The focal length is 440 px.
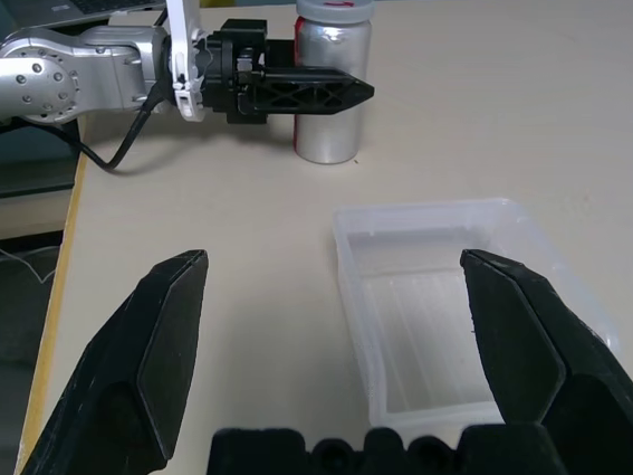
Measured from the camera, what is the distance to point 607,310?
0.23 meters

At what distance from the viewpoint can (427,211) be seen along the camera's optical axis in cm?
25.1

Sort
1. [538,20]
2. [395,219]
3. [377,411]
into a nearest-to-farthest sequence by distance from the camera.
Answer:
[377,411], [395,219], [538,20]

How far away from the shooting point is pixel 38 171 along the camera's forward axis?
5.022 feet

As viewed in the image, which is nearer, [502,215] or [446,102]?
[502,215]

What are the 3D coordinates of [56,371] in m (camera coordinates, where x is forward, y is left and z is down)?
(0.180, 0.110, 0.057)

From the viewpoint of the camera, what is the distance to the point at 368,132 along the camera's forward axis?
36.9cm

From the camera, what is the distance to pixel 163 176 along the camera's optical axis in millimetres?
304

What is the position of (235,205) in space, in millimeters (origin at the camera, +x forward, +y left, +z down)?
(282, 52, -21)

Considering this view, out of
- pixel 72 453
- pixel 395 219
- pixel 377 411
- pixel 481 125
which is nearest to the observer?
pixel 72 453

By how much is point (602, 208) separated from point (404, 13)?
48.6 centimetres

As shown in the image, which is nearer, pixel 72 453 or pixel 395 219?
pixel 72 453

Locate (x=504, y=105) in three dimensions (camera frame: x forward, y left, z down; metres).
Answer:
(0.422, -0.177, -0.125)

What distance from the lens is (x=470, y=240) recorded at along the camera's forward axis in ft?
0.83

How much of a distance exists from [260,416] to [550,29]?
67.6 centimetres

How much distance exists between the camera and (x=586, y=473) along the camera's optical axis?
7.5 cm

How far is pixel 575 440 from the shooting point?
0.256ft

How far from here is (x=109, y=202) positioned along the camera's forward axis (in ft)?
0.90

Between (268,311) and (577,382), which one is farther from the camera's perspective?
(268,311)

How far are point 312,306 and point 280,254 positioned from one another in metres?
0.04

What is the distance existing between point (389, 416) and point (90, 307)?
14.7 cm

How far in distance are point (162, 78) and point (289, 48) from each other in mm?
88

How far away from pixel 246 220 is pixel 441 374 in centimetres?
14.4
